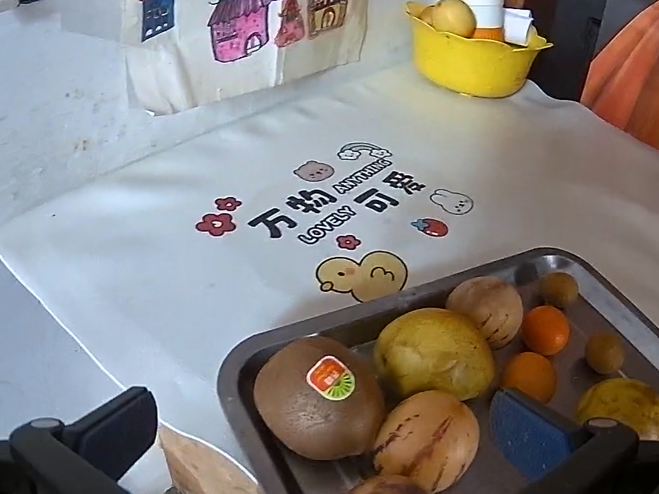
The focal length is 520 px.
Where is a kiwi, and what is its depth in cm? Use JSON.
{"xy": [319, 398], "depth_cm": 23.4}
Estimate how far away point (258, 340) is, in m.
0.290
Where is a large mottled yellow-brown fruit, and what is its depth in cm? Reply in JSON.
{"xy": [625, 401], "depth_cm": 24.1}
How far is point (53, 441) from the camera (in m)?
0.085
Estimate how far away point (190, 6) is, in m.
0.435
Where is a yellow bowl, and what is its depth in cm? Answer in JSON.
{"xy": [484, 68], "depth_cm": 64.0}
